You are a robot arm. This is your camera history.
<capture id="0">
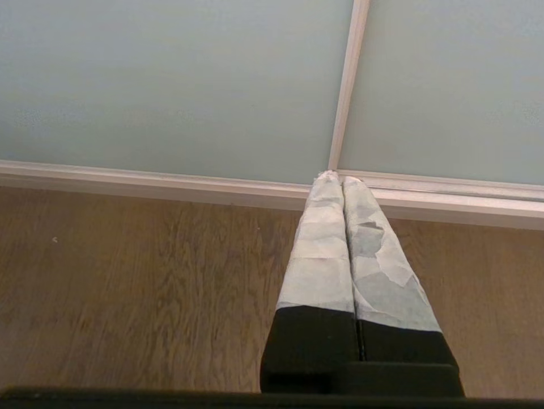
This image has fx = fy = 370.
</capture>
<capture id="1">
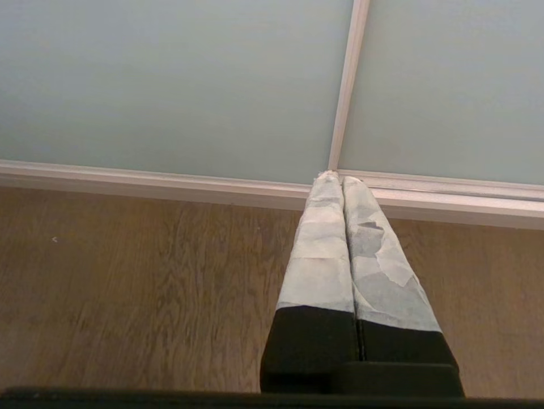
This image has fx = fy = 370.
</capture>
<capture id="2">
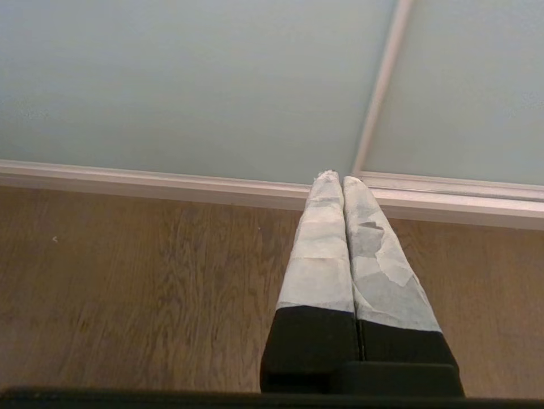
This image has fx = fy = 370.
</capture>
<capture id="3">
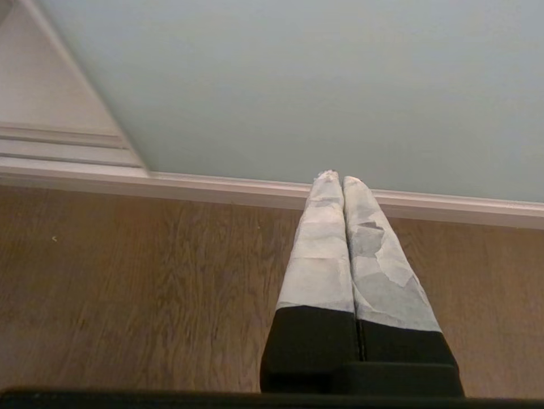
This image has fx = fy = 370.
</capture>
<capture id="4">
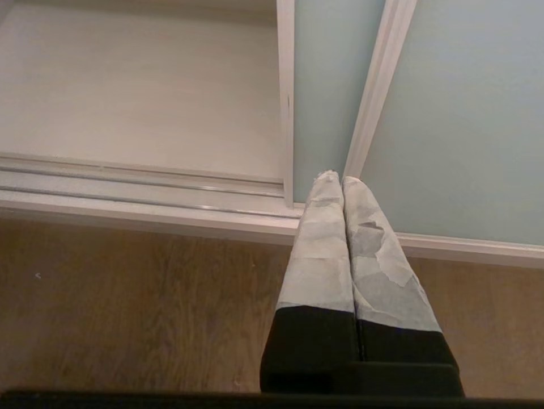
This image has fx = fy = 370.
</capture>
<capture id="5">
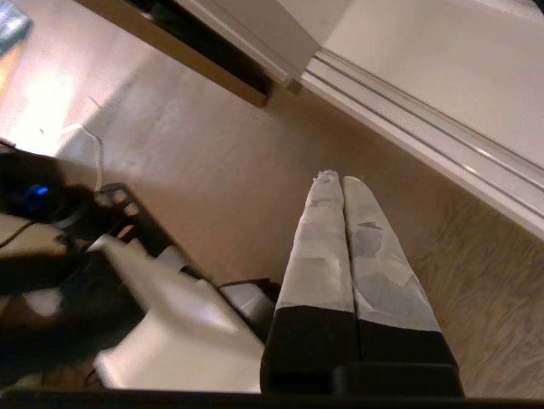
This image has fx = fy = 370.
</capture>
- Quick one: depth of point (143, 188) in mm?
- 1389mm
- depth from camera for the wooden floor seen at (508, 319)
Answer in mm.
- 663mm
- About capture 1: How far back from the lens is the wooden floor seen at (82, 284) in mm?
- 709mm
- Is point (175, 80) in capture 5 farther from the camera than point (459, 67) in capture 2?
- yes
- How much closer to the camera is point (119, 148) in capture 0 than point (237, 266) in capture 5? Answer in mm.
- 375mm
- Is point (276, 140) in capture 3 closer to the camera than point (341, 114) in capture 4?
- no
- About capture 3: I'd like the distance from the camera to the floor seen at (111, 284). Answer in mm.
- 703mm
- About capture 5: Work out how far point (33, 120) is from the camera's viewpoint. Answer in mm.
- 2014mm
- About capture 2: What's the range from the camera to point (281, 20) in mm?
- 427mm
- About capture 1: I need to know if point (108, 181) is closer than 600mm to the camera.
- no
